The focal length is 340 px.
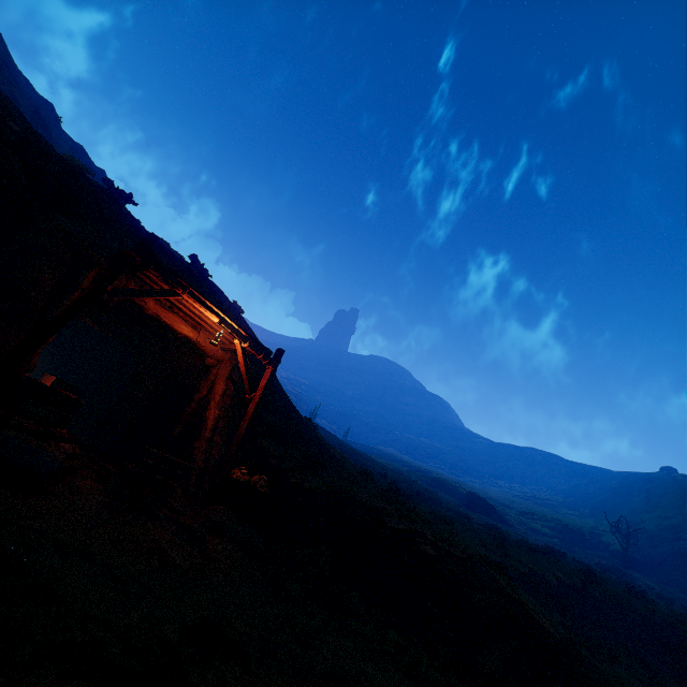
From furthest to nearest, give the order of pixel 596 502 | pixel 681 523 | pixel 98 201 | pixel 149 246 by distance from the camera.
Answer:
pixel 596 502 → pixel 681 523 → pixel 98 201 → pixel 149 246

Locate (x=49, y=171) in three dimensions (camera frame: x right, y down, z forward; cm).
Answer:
(-799, -469, 934)

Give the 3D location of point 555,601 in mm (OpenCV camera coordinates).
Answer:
(9296, 11320, 15062)

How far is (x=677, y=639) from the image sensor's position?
15.3 meters

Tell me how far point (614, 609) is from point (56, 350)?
31372 mm

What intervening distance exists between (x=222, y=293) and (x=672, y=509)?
256 feet

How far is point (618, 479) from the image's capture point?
79.9 meters

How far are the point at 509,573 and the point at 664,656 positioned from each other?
6.63 meters

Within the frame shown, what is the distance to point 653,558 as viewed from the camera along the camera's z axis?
146ft

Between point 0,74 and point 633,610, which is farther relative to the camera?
point 0,74

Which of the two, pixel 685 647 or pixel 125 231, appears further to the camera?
pixel 685 647

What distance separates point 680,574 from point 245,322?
56356 mm

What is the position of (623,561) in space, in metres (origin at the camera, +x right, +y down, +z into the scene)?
(34.17, 26.69, 41.97)

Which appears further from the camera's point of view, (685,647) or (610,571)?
(610,571)

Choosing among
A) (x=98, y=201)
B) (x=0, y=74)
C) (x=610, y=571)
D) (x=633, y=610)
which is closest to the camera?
(x=98, y=201)

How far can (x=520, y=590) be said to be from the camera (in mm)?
11875

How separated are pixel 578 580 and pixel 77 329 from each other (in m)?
29.0

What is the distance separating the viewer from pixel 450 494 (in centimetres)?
5538

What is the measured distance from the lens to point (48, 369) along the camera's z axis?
20.6 metres

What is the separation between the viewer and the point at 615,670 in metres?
11.3

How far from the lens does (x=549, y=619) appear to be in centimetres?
979

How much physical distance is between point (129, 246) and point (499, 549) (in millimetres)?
20590

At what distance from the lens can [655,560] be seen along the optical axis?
44.1 metres
